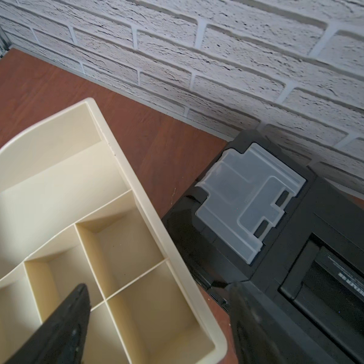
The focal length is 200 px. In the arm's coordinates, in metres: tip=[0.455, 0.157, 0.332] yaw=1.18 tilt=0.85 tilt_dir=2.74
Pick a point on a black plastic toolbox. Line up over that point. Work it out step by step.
Black plastic toolbox: pixel (336, 252)
Where the gripper would land: (159, 275)
Error right in the image ~ 0.195 m
Error up in the image ~ 0.030 m
Image right, in the arm's axes = (cos(yaw), sin(yaw)) = (cos(1.18), sin(1.18)) = (0.381, 0.925)
Image up, in the arm's axes = (-sin(yaw), cos(yaw)) = (-0.925, 0.381)
Move = error right * image right + error up * image up = 0.195 * (0.381, 0.925) + 0.030 * (-0.925, 0.381) = (0.047, 0.192) m
Goal = tip + move = (0.455, 0.157) + (0.047, 0.192) = (0.502, 0.349) m
Length of the move = sqrt(0.047**2 + 0.192**2) = 0.198 m
Lined up to begin with (within 0.02 m)? 0.198 >= 0.02, so no
